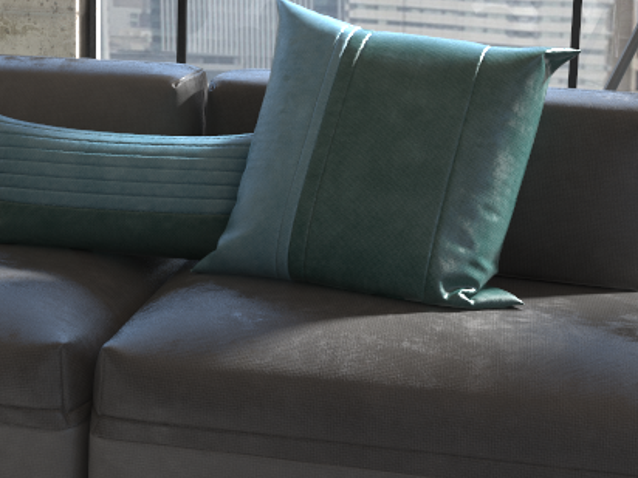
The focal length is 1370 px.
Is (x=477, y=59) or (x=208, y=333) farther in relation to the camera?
(x=477, y=59)

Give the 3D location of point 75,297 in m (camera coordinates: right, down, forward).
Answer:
(-0.40, 0.10, 2.22)

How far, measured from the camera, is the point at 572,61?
3931mm

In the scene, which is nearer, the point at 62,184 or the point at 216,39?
the point at 62,184

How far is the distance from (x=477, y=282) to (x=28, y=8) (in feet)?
7.76

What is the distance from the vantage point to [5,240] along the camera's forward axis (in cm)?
245

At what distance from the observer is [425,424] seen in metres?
1.94

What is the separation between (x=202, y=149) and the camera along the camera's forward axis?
2.39m

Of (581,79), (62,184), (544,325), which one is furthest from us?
(581,79)

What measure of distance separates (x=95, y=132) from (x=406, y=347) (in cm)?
77

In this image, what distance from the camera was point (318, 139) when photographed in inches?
87.9

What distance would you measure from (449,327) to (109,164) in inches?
27.3

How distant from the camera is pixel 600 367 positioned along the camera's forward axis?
1.98 metres

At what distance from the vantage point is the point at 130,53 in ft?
13.6

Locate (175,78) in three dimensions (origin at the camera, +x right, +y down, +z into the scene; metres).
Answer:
(-0.27, -0.30, 2.54)

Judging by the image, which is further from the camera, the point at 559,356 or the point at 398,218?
the point at 398,218

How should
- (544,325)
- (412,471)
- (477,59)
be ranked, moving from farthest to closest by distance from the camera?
(477,59) → (544,325) → (412,471)

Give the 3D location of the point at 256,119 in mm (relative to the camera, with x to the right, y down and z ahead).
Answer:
(-114, -218, 2500)

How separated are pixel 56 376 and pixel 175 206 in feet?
1.41

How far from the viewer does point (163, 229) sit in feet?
7.79

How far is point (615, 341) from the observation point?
206 centimetres

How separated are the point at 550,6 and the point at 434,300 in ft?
6.49

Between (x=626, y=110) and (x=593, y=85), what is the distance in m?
1.63
